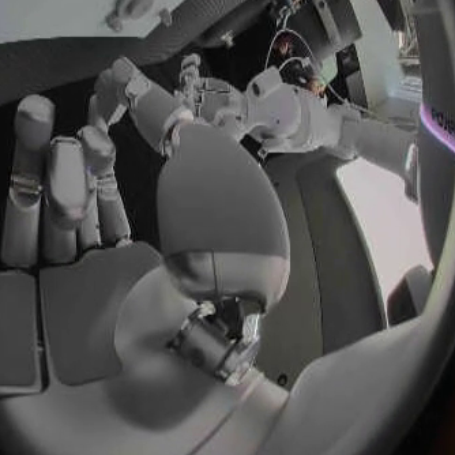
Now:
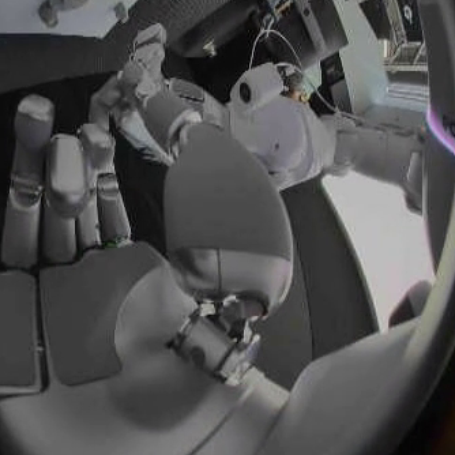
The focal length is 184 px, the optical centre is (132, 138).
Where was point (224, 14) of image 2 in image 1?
[242, 6]
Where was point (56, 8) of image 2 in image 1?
[122, 18]
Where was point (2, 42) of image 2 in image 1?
[69, 45]
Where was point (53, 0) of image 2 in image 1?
[122, 12]
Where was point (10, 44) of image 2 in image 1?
[74, 46]
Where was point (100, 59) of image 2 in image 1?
[137, 56]
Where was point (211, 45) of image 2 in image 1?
[229, 36]
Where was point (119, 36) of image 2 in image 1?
[159, 35]
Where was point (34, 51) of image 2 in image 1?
[91, 51]
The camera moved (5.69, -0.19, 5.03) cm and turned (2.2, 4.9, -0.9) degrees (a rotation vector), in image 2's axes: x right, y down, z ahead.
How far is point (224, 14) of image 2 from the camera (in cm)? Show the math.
Match in image 1: (242, 6)
Lens distortion: too large to triangulate
Estimated depth ≈ 114.0 cm
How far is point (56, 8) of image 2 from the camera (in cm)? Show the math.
Match in image 1: (122, 18)
Lens distortion: too large to triangulate
Estimated depth ≈ 18.4 cm
